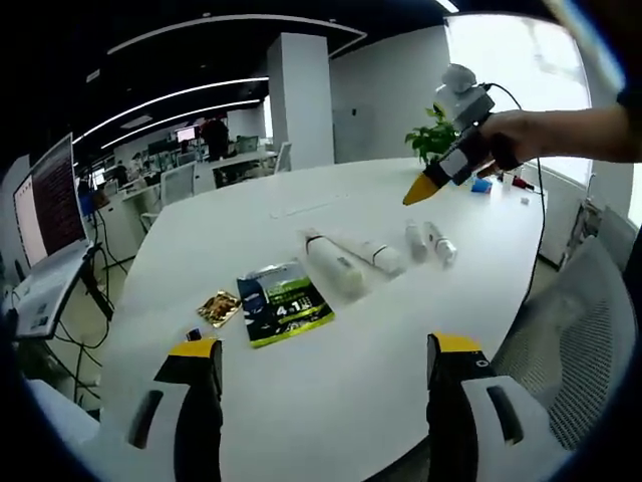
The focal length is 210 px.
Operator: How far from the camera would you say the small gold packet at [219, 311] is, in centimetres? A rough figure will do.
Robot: around 28 cm
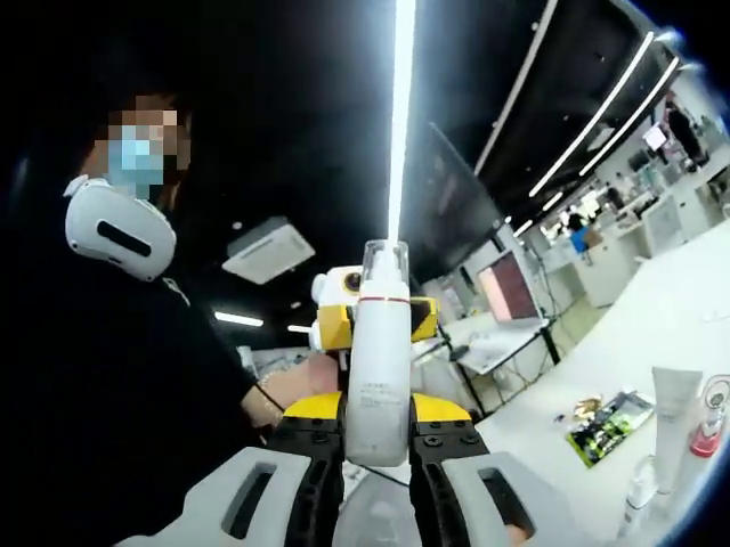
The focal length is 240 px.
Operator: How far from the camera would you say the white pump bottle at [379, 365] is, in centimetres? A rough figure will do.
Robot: around 10 cm
